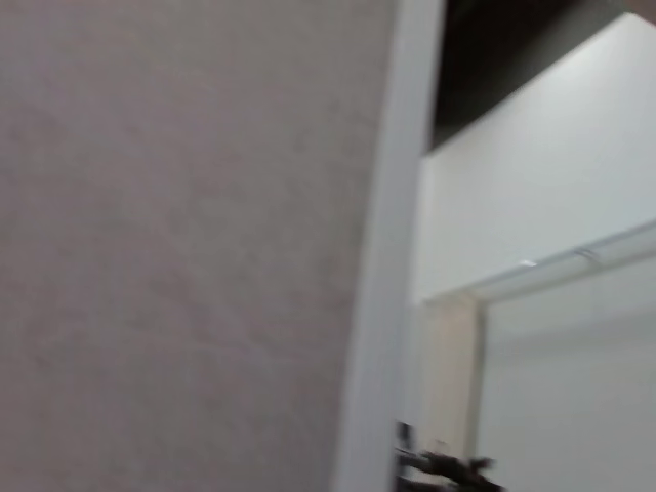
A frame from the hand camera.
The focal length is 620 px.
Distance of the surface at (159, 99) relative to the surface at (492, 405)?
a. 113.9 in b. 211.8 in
a
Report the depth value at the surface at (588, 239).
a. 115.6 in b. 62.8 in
a
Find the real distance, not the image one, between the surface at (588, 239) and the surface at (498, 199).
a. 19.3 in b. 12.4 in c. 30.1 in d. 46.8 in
c
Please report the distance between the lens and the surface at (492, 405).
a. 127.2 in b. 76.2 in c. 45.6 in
a
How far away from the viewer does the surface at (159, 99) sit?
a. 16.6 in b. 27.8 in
b
